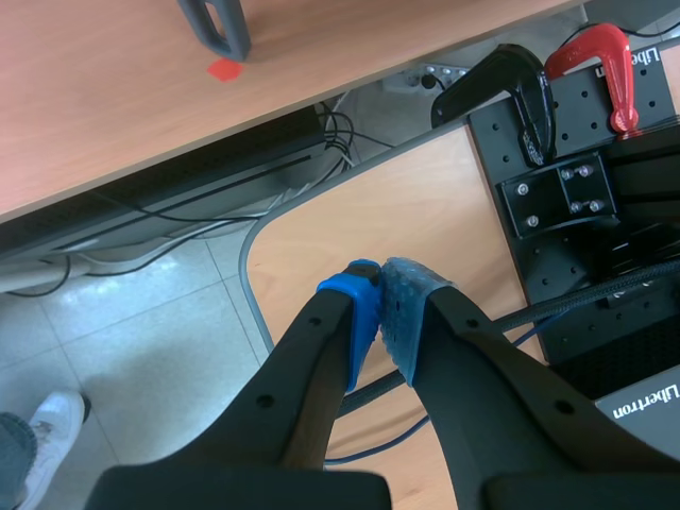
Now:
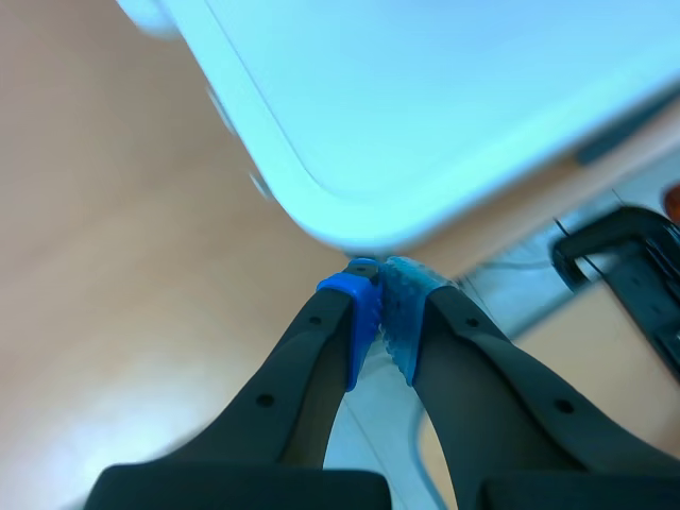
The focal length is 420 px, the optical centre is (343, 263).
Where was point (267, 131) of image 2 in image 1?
out of view
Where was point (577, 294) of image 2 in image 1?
[437, 131]
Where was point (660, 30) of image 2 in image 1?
out of view
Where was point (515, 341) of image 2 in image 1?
[365, 166]
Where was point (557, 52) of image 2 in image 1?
out of view
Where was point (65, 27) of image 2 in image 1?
out of view
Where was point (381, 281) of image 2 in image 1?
on the gripper
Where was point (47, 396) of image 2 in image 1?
out of view
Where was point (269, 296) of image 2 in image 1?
[91, 67]
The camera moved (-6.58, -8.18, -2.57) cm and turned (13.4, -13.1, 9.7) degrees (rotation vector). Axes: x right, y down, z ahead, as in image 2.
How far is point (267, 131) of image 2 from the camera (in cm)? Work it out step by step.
Same point in image 1: out of view, so can't triangulate
Depth by eye ≈ 22.5 cm
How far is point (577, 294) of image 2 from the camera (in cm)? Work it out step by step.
Same point in image 1: (437, 131)
Lens distortion: small
Without the rotation = (437, 131) rotated by (-13.4, 13.1, -9.7) degrees = (521, 205)
Parallax in y = 205 - 294 = -89 px
Pixels from centre = 205 - 263 = -58 px
Depth = (focal length × move down - pixels from centre × move ahead) / parallax = (420 × (-8.18) - (-58) × (-2.57)) / (-89) = (-3435.6 - 149.06) / (-89) = -3584.66 / (-89) = 40.3 cm
